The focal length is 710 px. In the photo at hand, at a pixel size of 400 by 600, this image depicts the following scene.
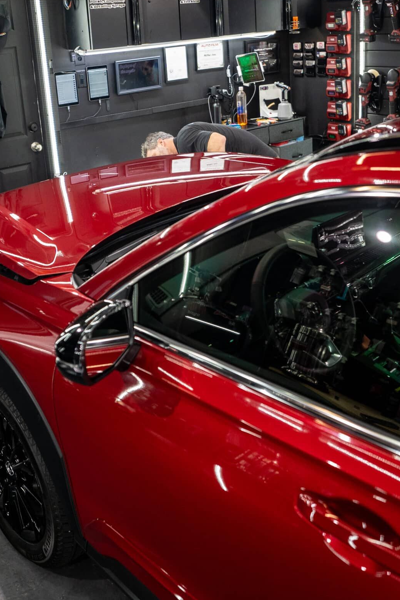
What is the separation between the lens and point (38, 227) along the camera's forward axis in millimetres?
2392

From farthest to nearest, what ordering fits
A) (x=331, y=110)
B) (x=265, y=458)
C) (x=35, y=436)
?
(x=331, y=110)
(x=35, y=436)
(x=265, y=458)

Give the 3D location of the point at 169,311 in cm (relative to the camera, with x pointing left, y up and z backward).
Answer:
(7, -3, -166)

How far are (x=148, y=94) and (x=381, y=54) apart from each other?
6.67 feet

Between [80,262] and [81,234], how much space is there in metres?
0.21

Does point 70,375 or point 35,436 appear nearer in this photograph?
point 70,375

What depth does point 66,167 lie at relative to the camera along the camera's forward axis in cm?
569

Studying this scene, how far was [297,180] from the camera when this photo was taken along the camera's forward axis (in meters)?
1.37

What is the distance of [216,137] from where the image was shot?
4.22 metres

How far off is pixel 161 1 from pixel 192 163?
10.3 feet

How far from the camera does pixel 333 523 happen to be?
1.17 metres

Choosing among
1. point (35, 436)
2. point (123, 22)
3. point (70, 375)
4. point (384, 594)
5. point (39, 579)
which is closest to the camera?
point (384, 594)

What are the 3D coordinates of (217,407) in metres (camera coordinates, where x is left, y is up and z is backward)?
(-0.03, -0.22, -1.41)

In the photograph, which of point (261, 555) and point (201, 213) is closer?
point (261, 555)

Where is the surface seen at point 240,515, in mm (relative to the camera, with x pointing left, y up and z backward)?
(-78, -416, -1356)

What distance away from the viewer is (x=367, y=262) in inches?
66.8

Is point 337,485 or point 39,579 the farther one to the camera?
point 39,579

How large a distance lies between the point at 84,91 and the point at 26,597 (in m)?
4.22

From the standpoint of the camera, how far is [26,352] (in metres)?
2.02

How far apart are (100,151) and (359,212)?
4.38 metres

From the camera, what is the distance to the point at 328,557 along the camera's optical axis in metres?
1.17

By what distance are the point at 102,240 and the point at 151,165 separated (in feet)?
2.86

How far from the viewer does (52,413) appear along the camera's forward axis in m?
1.94
